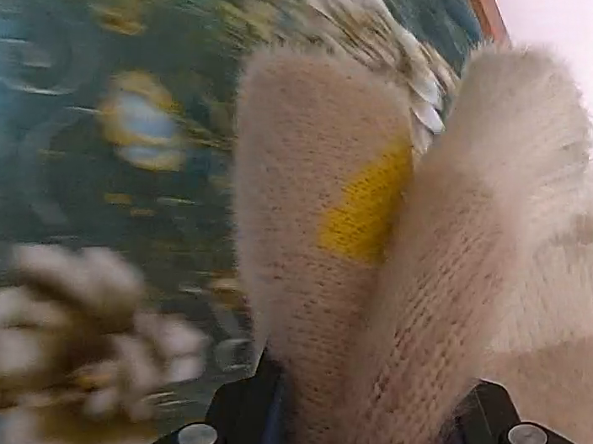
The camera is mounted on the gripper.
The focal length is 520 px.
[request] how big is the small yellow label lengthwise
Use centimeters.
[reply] 2.4 centimetres
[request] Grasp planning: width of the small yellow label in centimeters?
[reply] 1.2 centimetres
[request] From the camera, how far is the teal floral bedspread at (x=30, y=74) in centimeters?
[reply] 31.2 centimetres
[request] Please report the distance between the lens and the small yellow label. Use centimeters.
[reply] 10.4 centimetres
